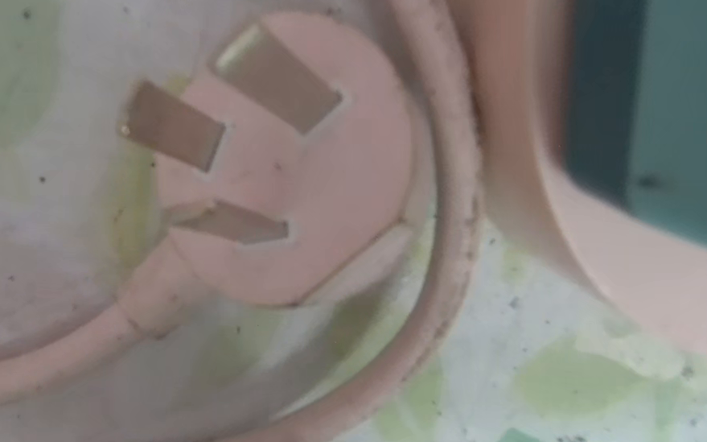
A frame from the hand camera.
Of the point at (x=610, y=321) and the point at (x=678, y=284), the shallower in depth is the point at (x=678, y=284).
A straight line from the point at (x=678, y=284) to the point at (x=146, y=429) would be nine centimetres long.
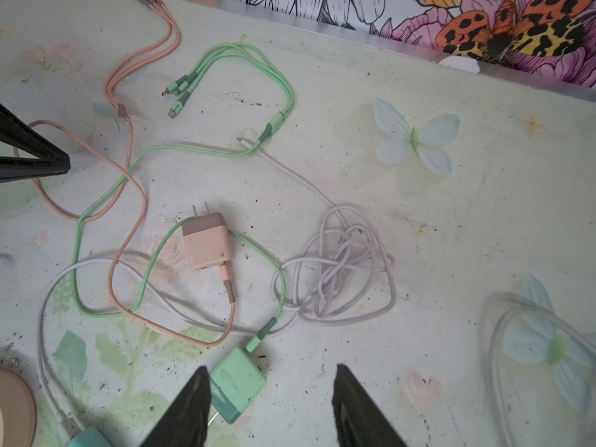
Of the point at (x=44, y=53) and the point at (x=507, y=386), the shallower in depth is the point at (x=507, y=386).
A straight line from the point at (x=507, y=386) to the point at (x=253, y=303) would be twenty-five centimetres long.
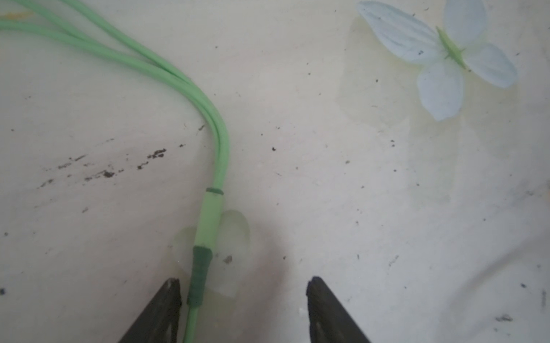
Of the point at (x=481, y=248) and the point at (x=8, y=322), the shallower in depth is the point at (x=8, y=322).
A straight line from the point at (x=247, y=37) to the point at (x=481, y=248) would be seventeen centimetres long.
